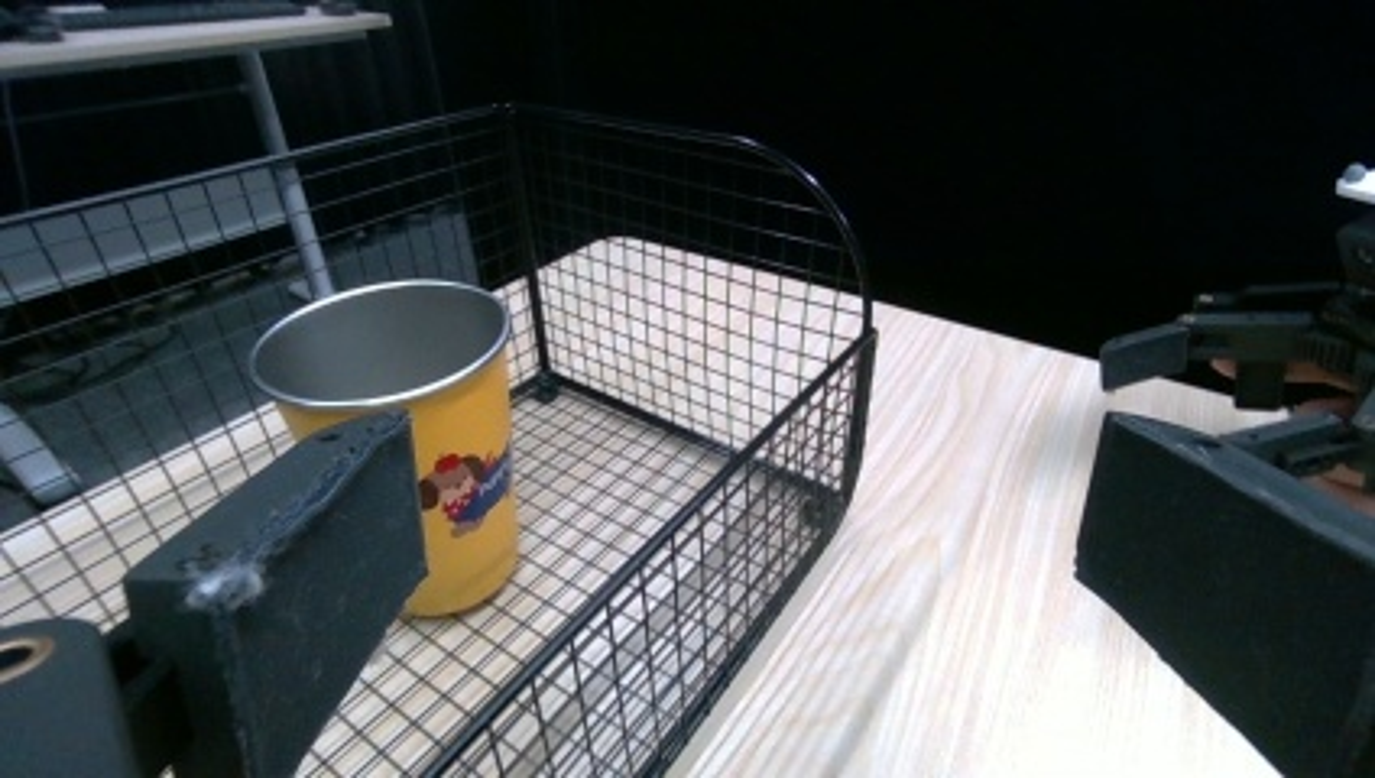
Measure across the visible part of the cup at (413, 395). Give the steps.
Physical span: about 12.3 cm
Edges: (345, 292), (517, 552)
Apparent span = sqrt((517 - 345)^2 + (552 - 292)^2) = 312 px
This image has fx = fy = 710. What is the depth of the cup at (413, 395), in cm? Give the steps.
Distance from the camera = focal length * physical span / apparent span = 710 * 12.3 / 312 = 28.0 cm
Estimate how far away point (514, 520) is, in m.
0.29
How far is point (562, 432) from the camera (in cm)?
39.4
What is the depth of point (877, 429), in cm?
39.7
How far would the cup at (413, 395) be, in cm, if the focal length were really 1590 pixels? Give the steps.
Distance from the camera = focal length * physical span / apparent span = 1590 * 12.3 / 312 = 62.7 cm
